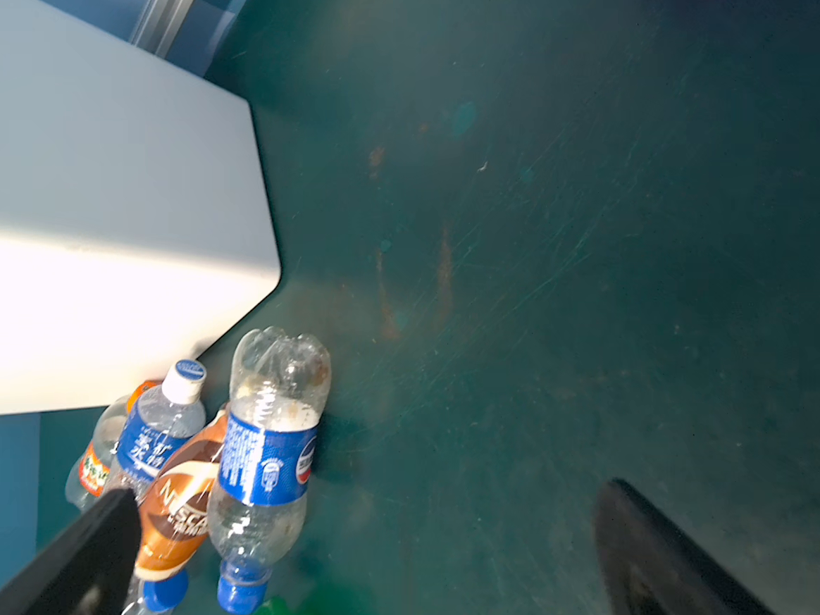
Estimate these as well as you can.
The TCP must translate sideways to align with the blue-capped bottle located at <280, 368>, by 3.9 cm left.
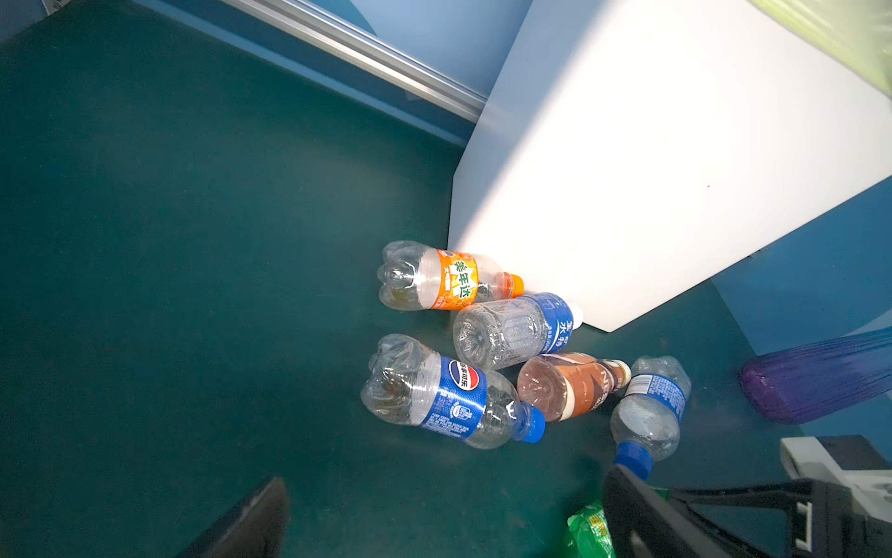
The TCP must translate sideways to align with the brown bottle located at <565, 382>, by 11.0 cm right.
